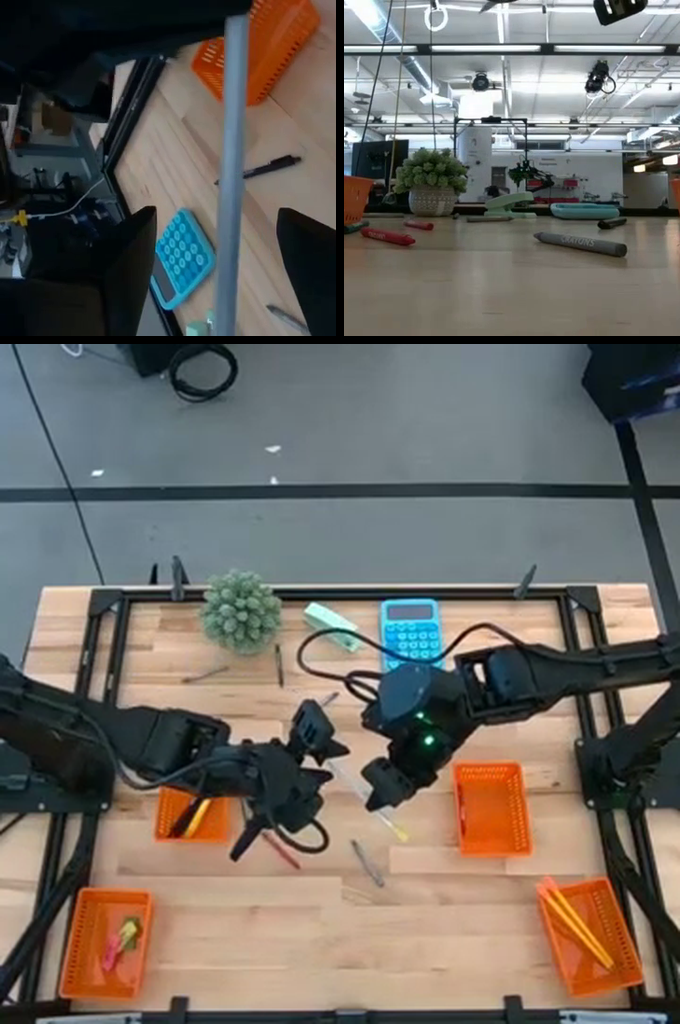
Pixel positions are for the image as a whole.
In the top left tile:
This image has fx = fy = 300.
Is the black pen near (x=259, y=168) within a radius of 100 millimetres around the gripper fingertips?
A: Yes
B: No
Answer: B
